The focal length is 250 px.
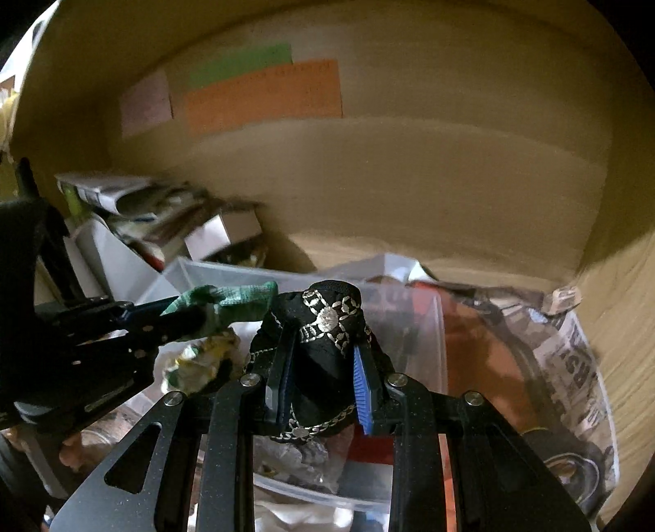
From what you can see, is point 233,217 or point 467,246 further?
point 233,217

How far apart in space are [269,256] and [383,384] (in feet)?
0.988

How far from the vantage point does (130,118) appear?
276mm

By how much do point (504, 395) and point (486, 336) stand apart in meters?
0.077

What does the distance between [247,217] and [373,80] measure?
0.717 feet

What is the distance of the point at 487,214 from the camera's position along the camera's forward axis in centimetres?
22.2

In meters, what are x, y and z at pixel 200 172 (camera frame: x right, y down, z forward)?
(-0.169, -0.141, 0.309)

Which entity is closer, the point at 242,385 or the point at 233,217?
the point at 242,385

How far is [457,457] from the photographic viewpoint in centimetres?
5.1

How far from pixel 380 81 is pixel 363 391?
0.247 meters

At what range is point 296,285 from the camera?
21.9 cm

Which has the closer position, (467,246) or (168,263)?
(467,246)

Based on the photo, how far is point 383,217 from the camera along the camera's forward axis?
0.271 m

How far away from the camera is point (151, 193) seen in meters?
0.277

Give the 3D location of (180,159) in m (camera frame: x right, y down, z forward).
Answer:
(-0.205, -0.166, 0.304)

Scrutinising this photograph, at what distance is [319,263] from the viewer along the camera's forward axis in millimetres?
339

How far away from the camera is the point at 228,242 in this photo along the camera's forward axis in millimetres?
268

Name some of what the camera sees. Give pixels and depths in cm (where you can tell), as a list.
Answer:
- clear plastic bin (409, 319)
- newspaper (572, 368)
- black embroidered cloth (323, 326): 11.1 cm
- cardboard wall (409, 184): 23.8 cm
